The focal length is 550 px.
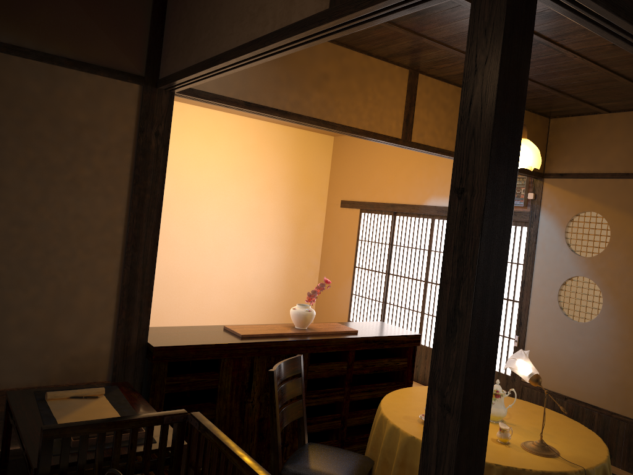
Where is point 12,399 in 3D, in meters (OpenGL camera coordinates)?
(-1.46, -0.85, -2.63)

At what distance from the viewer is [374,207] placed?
7378 millimetres

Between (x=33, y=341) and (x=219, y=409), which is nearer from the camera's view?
(x=33, y=341)

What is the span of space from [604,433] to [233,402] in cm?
332

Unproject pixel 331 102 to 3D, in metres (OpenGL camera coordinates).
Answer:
(0.11, 0.84, -3.87)

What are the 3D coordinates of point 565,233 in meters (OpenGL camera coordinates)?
(2.35, -0.11, -5.17)

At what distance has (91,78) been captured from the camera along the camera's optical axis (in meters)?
2.95

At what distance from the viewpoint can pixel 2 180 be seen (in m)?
2.74

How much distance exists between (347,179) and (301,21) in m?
6.03

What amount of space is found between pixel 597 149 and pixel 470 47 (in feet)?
14.1

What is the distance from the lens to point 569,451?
2.99 m

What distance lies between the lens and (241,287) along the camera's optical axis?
7.55 metres

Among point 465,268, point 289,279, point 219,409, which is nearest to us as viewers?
point 465,268

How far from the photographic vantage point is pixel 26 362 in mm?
2861

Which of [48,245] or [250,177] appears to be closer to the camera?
[48,245]

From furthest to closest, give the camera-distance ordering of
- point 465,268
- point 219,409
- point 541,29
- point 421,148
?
point 421,148, point 219,409, point 541,29, point 465,268

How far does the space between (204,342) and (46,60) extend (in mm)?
1798

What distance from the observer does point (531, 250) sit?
5.42 metres

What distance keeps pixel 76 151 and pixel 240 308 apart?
4903mm

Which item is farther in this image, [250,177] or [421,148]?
[250,177]

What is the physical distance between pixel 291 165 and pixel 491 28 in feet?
21.9

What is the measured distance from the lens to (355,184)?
7763mm

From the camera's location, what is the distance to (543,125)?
5.34 m
